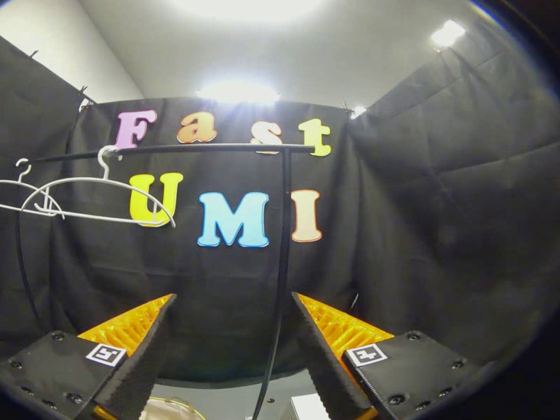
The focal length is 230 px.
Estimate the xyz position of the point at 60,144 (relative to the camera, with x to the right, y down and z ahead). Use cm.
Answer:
(-125.6, -43.9, 79.2)

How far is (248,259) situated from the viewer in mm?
1026

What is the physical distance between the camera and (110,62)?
1.514 metres

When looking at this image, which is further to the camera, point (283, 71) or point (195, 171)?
point (283, 71)

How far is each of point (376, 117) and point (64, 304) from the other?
2.040 metres

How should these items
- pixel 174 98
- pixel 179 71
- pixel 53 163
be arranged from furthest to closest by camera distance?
pixel 179 71, pixel 174 98, pixel 53 163

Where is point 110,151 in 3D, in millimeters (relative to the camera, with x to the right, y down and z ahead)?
(-373, -150, 384)

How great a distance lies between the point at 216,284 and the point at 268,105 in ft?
3.830

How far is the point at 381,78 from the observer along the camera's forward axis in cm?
224.4

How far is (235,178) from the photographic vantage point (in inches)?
42.86

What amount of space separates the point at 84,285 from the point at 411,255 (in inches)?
59.39

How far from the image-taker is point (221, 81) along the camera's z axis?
7.909 feet

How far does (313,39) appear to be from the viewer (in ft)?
5.719

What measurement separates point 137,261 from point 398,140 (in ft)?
4.449

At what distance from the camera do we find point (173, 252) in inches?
37.12

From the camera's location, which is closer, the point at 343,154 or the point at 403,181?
the point at 403,181

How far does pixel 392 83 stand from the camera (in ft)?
7.565

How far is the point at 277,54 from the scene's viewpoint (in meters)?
1.996

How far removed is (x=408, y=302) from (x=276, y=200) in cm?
80.9

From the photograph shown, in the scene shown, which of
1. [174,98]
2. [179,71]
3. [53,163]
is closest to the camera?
[53,163]

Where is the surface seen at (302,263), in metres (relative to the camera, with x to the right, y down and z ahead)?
(0.119, 0.299, 1.088)

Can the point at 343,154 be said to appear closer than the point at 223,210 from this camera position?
No

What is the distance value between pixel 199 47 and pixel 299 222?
239.3cm
